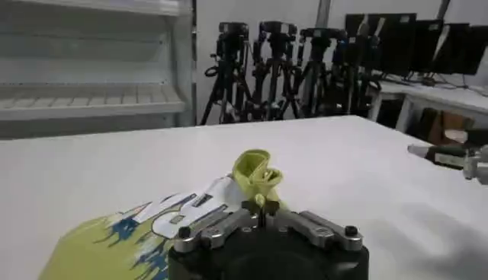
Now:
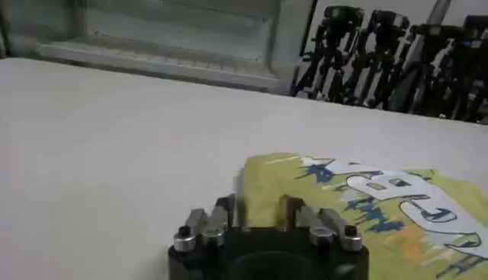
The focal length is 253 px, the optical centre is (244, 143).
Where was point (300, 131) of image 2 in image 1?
[170, 169]
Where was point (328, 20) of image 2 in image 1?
[223, 36]
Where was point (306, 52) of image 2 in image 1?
[208, 67]
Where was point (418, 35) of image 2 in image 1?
[307, 37]
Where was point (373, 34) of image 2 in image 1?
[266, 43]
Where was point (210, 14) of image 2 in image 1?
[101, 44]
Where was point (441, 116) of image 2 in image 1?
[337, 106]
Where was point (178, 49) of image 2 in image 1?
[73, 85]
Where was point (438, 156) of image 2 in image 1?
[303, 162]
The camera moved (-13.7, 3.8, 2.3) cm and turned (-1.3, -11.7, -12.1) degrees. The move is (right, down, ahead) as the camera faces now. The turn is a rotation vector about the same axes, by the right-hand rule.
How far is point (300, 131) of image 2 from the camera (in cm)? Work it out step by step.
Match in image 1: (170, 169)
Lens distortion: small
Corrected for the turn = (170, 169) rotated by (1.3, 11.7, 12.1) degrees = (220, 152)
Disparity in x = 220 - 300 = -80 px
Pixels from centre = 220 - 244 = -24 px
Depth = (focal length · move right - pixels from centre · move ahead) / disparity = (253 · (-13.7) - (-24) · 2.3) / (-80) = (-3466.1 - (-55.2)) / (-80) = -3410.9 / (-80) = 42.6 cm
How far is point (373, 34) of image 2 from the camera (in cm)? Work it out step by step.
Match in image 1: (266, 43)
Lens distortion: small
Corrected for the turn = (266, 43) rotated by (1.3, 11.7, 12.1) degrees = (343, 44)
Disparity in x = 343 - 373 = -30 px
Pixels from centre = 343 - 244 = 99 px
Depth = (focal length · move right - pixels from centre · move ahead) / disparity = (253 · (-13.7) - 99 · 2.3) / (-30) = (-3466.1 - 227.7) / (-30) = -3693.8 / (-30) = 123.1 cm
